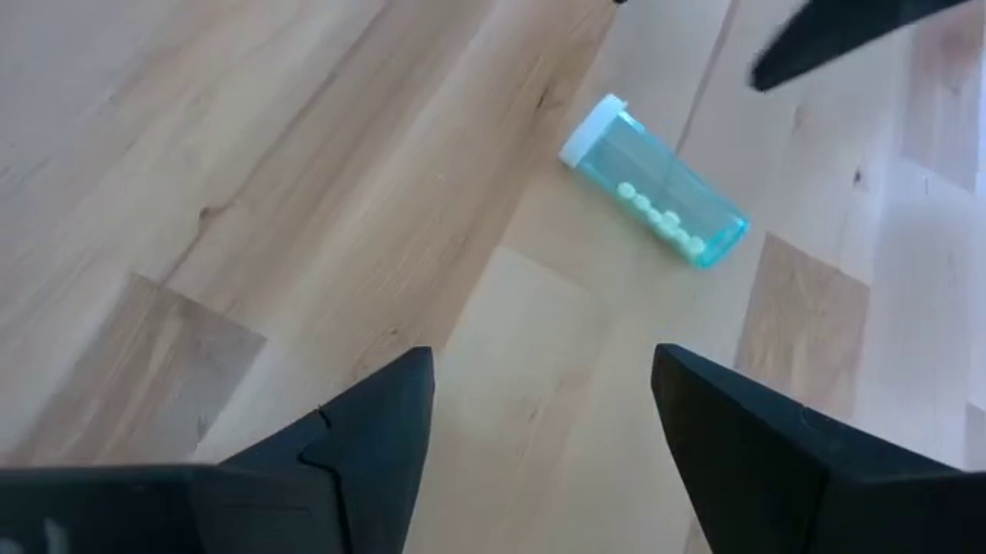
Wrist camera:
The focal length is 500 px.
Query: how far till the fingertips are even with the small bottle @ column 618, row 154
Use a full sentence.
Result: The small bottle @ column 618, row 154 lies ahead of the gripper tips, along the gripper axis, by 8.6 cm.
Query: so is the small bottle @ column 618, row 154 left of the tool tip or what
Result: no
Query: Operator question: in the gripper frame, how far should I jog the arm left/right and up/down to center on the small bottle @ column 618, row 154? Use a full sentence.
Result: To center the small bottle @ column 618, row 154 on the tool axis, the gripper moves 3.2 cm right and 3.7 cm up.
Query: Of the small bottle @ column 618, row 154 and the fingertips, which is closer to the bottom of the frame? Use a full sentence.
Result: The fingertips are nearer the bottom of the frame than the small bottle @ column 618, row 154.
